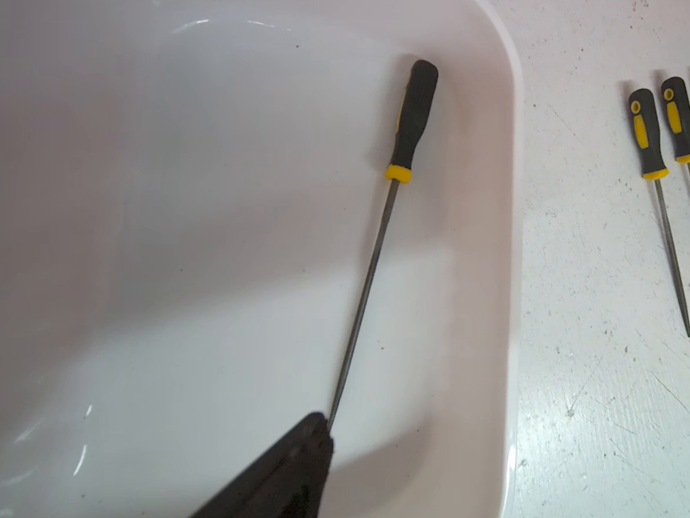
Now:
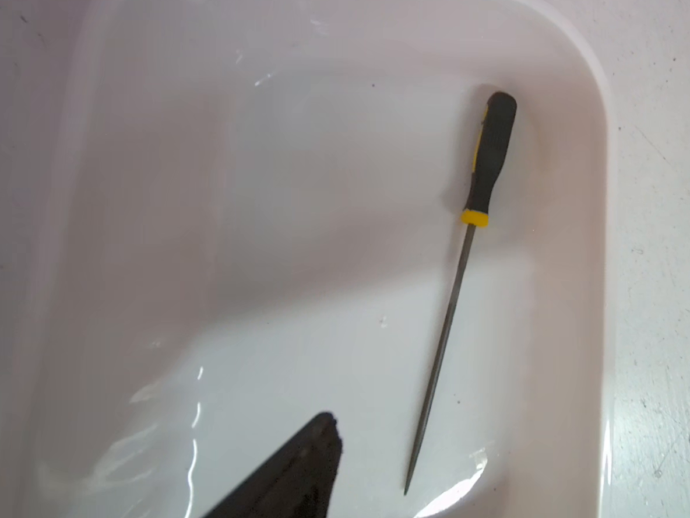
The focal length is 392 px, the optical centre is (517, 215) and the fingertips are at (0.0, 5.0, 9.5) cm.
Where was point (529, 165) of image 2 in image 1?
[449, 129]
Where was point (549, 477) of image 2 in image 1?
[471, 417]
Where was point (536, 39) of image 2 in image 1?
[458, 14]
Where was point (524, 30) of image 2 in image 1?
[448, 5]
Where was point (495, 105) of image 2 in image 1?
[418, 72]
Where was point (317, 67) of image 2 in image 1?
[242, 25]
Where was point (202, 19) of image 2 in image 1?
out of view
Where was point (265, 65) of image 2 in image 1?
[186, 17]
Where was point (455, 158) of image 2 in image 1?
[380, 119]
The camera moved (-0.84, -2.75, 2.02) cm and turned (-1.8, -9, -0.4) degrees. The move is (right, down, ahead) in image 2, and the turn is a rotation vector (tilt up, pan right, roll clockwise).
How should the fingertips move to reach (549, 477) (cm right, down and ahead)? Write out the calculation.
Same point in image 1: (471, 417)
Lens distortion: small
With the camera's turn undone = (471, 417) rotated by (1.8, 9, 0.4) degrees = (532, 400)
Parallax in y = 400 − 477 = -77 px
Pixels from centre = 400 − 215 = 185 px
Depth = (focal length × move down − pixels from centre × move ahead) ÷ parallax = (392 × (-2.75) − 185 × 2.02) ÷ (-77) = (-1078 − 373.7) ÷ (-77) = -1451.7 ÷ (-77) = 18.9 cm
Right of the camera ≈ 1.5 cm
Down from the camera ≈ 11.9 cm
From the fingertips = (right, down, depth) − fingertips = (1.5, 11.9, 18.9) − (0.0, 5.0, 9.5) = (1.5, 6.9, 9.4) cm
Between the fingers? no
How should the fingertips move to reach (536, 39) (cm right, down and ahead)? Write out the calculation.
Same point in image 1: (458, 14)
Lens distortion: small
With the camera's turn undone = (458, 14) rotated by (1.8, 9, 0.4) degrees = (521, 0)
Parallax in y = 0 − 39 = -39 px
Pixels from centre = 0 − 215 = -215 px
Depth = (focal length × move down − pixels from centre × move ahead) ÷ parallax = (392 × (-2.75) − (-215) × 2.02) ÷ (-39) = (-1078 − (-434.3)) ÷ (-39) = -643.7 ÷ (-39) = 16.5 cm
Right of the camera ≈ 0.8 cm
Down from the camera ≈ -7.0 cm
From the fingertips = (right, down, depth) − fingertips = (0.8, -7.0, 16.5) − (0.0, 5.0, 9.5) = (0.8, -12.0, 7.0) cm
Between the fingers? no
